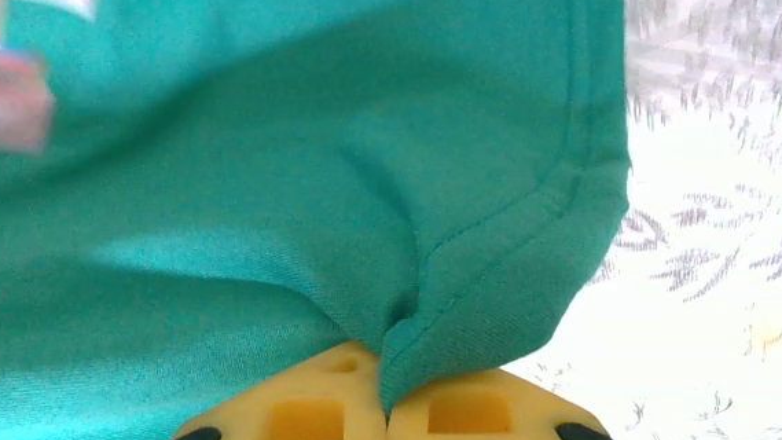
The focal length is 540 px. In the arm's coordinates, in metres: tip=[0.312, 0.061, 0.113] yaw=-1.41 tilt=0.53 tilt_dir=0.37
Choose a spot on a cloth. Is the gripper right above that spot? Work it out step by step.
Cloth: pixel (279, 103)
Spot straight below the gripper: (415, 280)
Gap right in the image ~ -0.049 m
Gap up in the image ~ 0.066 m
Image right, in the arm's axes = (cos(yaw), sin(yaw)) = (cos(-1.41), sin(-1.41)) = (0.160, -0.987)
Image up, in the arm's axes = (-sin(yaw), cos(yaw)) = (0.987, 0.160)
Move = gap right * image right + gap up * image up = -0.049 * (0.160, -0.987) + 0.066 * (0.987, 0.160) = (0.057, 0.059) m
Goal = tip + move = (0.312, 0.061) + (0.057, 0.059) = (0.369, 0.120) m
Length of the move = sqrt(0.057**2 + 0.059**2) = 0.082 m
Lined up (within 0.02 m)? 0.082 >= 0.02, so no
